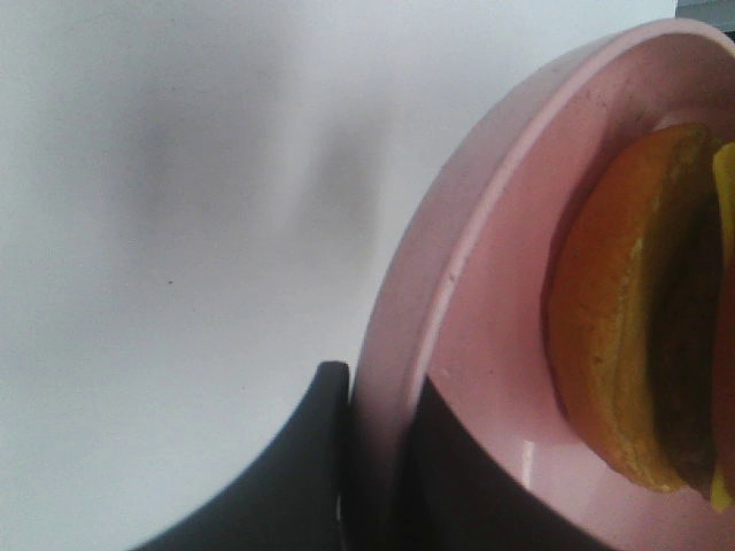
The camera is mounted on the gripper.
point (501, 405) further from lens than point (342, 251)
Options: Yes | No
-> No
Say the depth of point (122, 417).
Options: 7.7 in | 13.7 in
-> 7.7 in
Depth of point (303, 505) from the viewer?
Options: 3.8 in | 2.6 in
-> 2.6 in
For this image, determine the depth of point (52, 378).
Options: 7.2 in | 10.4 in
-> 7.2 in
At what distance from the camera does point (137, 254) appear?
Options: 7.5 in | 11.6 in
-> 7.5 in
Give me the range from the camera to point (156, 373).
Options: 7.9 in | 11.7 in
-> 7.9 in
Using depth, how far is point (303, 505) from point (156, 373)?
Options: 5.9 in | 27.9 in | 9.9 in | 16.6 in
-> 5.9 in
